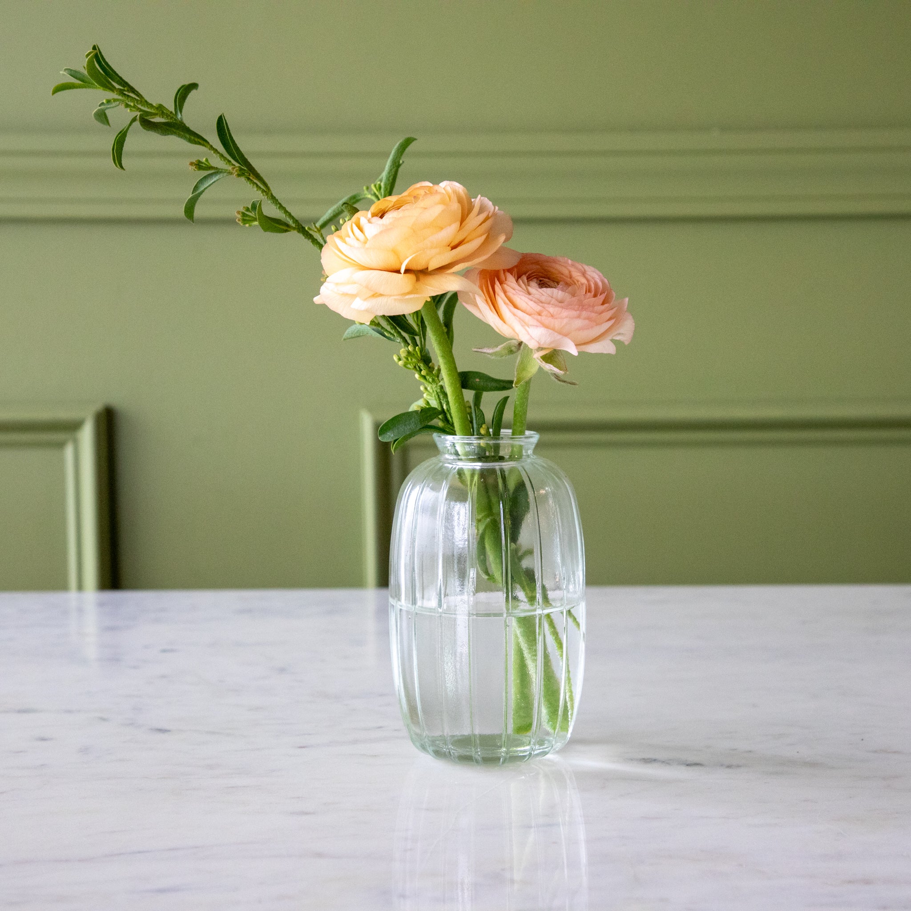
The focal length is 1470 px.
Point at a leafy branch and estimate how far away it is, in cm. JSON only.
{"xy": [223, 154], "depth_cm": 59.2}
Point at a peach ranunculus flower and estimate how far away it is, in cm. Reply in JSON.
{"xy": [412, 250], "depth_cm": 52.1}
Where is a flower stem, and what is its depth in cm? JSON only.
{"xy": [446, 367], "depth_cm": 55.9}
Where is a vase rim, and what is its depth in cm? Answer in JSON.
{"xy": [485, 445], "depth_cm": 56.9}
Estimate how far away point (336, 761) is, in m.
0.602
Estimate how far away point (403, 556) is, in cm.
58.2
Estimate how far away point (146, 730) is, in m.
0.637
